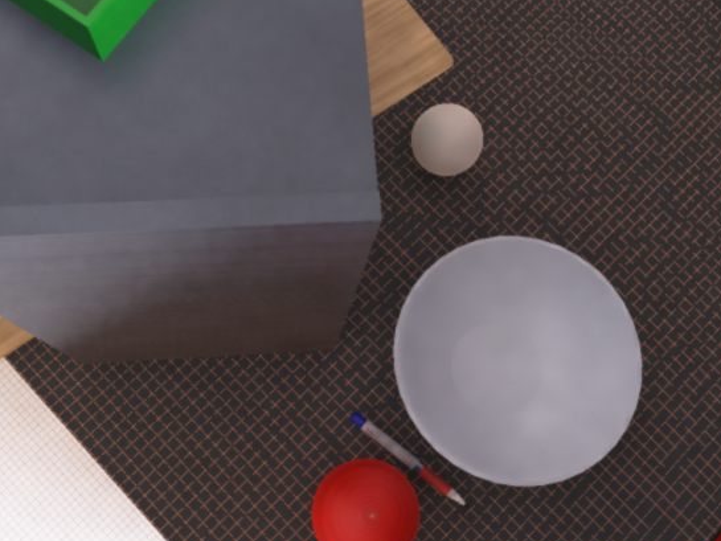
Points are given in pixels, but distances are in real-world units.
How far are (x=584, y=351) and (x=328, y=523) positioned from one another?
0.23 metres

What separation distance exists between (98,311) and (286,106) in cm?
18.1

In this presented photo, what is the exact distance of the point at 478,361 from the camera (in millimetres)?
631

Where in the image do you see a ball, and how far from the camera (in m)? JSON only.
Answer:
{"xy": [446, 139], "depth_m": 0.621}

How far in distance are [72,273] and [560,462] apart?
1.226 ft

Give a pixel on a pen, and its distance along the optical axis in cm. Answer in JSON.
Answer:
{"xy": [406, 457], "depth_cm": 60.3}

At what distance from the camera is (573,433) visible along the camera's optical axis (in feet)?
1.97

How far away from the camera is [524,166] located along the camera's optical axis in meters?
0.68

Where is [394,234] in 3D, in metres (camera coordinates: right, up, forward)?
(0.028, 0.029, 0.655)

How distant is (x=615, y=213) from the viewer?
677 mm

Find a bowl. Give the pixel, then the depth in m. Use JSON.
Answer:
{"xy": [517, 361], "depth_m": 0.633}

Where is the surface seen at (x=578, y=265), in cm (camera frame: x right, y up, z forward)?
(16.0, 0.4, 59.8)

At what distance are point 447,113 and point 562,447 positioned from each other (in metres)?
0.26

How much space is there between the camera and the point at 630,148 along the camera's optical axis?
2.274ft

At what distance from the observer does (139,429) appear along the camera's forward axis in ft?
1.96

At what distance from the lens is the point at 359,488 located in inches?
21.20

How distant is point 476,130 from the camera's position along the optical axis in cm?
63.0
